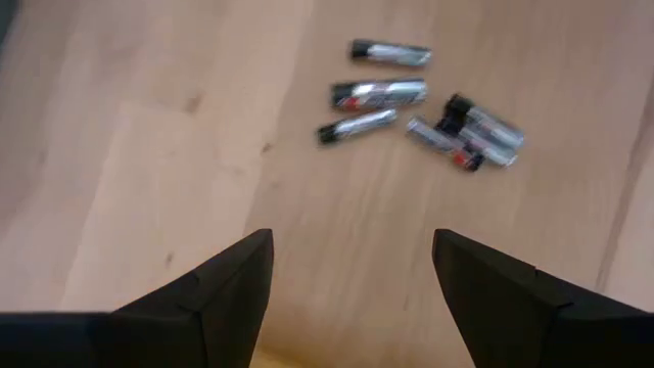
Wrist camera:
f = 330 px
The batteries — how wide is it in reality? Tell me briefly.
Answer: Around 0.6 inches across.
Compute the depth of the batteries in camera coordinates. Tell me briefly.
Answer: Roughly 6.8 inches.
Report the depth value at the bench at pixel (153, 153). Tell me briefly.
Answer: 7.5 inches.
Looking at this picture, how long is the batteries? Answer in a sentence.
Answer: I'd guess 2.0 inches.
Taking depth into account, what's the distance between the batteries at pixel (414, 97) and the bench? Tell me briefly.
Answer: 5.9 inches
